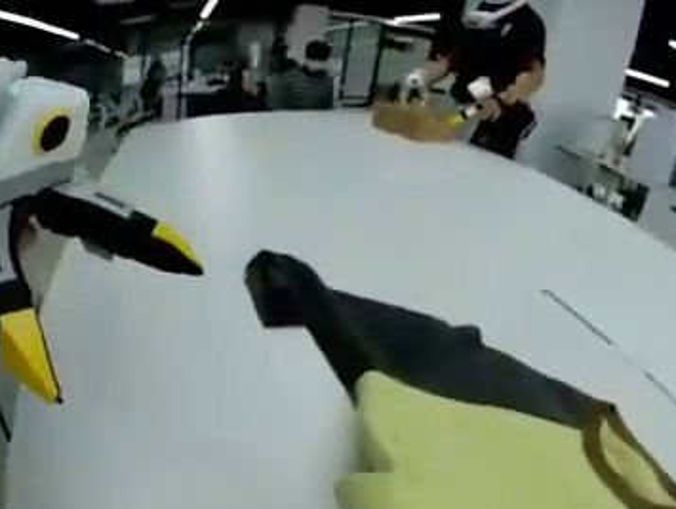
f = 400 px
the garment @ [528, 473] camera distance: 21.3 cm.
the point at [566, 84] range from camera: 232.5 cm.
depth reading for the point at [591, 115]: 216.1 cm.
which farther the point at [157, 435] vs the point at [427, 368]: The point at [427, 368].
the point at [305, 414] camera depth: 26.1 cm.
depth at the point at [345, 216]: 59.5 cm.
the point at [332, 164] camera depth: 88.0 cm.
